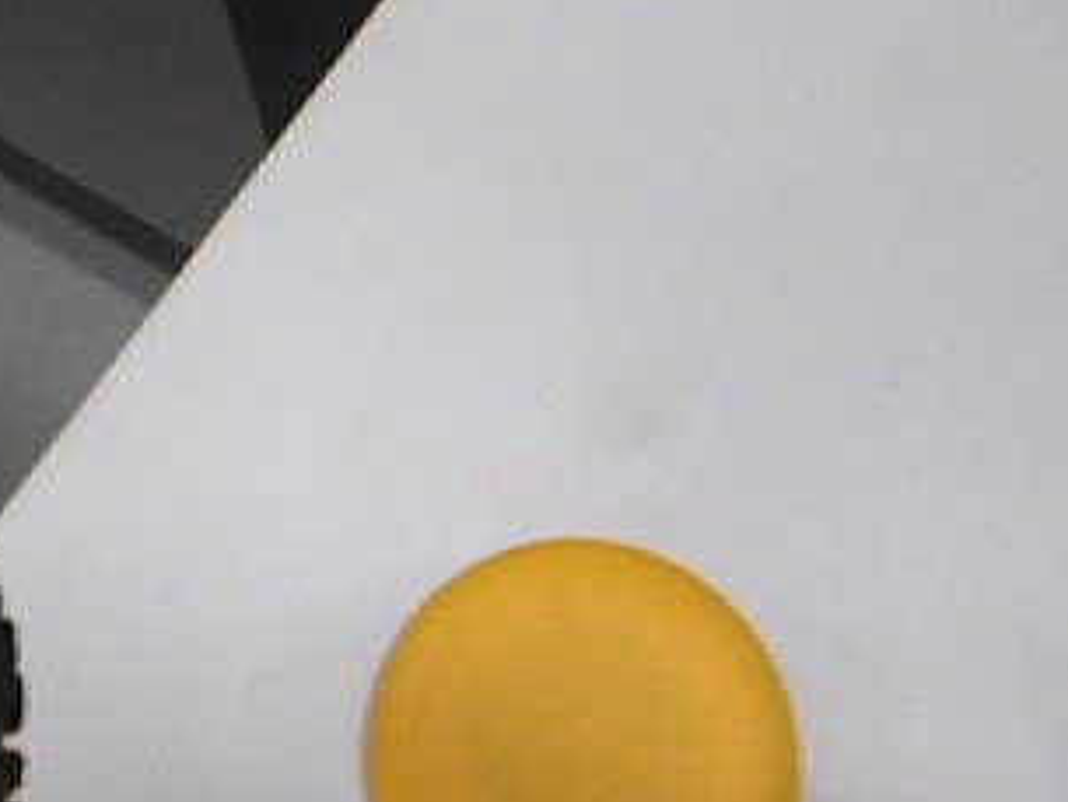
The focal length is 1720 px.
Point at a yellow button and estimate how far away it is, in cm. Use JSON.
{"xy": [583, 740], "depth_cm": 15.1}
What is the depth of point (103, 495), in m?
0.24
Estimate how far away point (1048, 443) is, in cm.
24.5
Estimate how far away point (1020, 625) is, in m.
0.23
